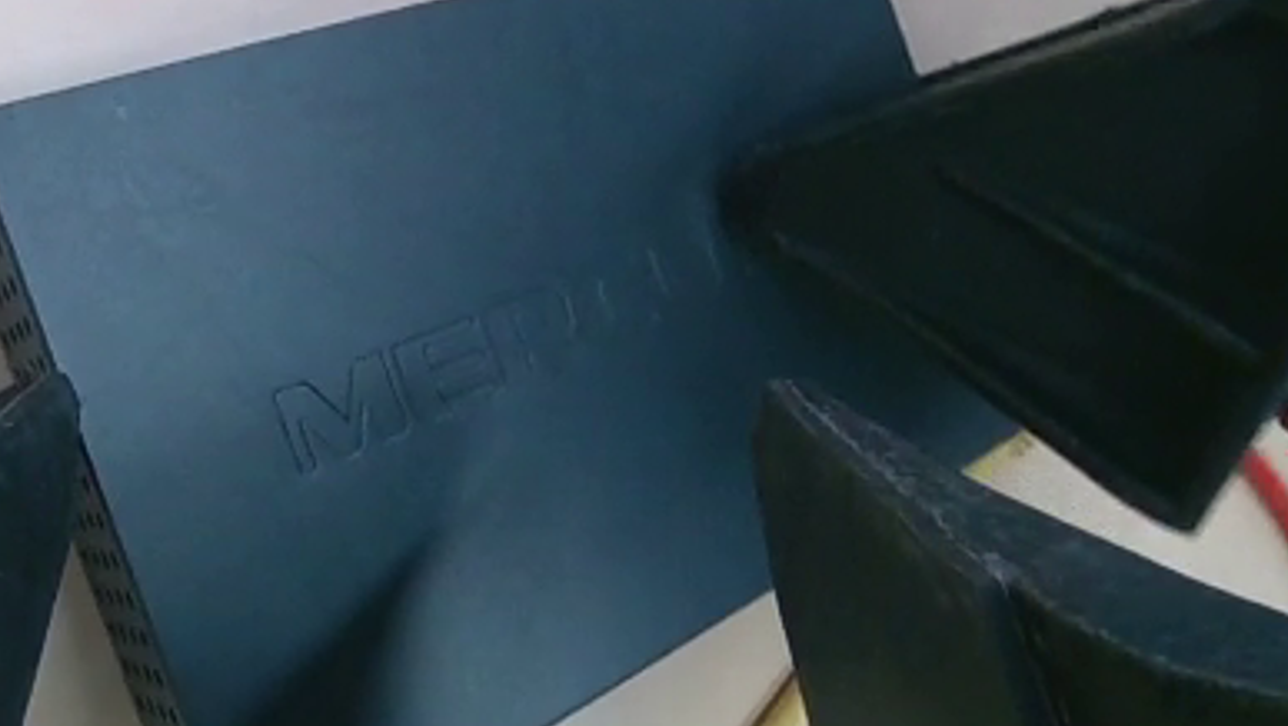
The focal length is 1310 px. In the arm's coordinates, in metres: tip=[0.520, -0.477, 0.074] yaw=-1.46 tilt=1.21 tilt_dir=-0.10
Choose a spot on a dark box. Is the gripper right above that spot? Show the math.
Dark box: at (411, 328)
Going straight down, the gripper lands at: (369, 418)
Error right in the picture ≈ 0.005 m
Error up in the picture ≈ 0.011 m
Picture right, in the arm's axes = (cos(yaw), sin(yaw)) = (cos(-1.46), sin(-1.46)) = (0.111, -0.994)
Picture up, in the arm's axes = (-sin(yaw), cos(yaw)) = (0.994, 0.111)
Move = error right × picture right + error up × picture up = 0.005 × (0.111, -0.994) + 0.011 × (0.994, 0.111) = (0.011, -0.004) m
New position = tip + move = (0.520, -0.477) + (0.011, -0.004) = (0.531, -0.481) m
Length of the move = √(0.011² + (-0.004)²) = 0.012 m
Lined up (within 0.02 m)? 0.012 < 0.02, so yes
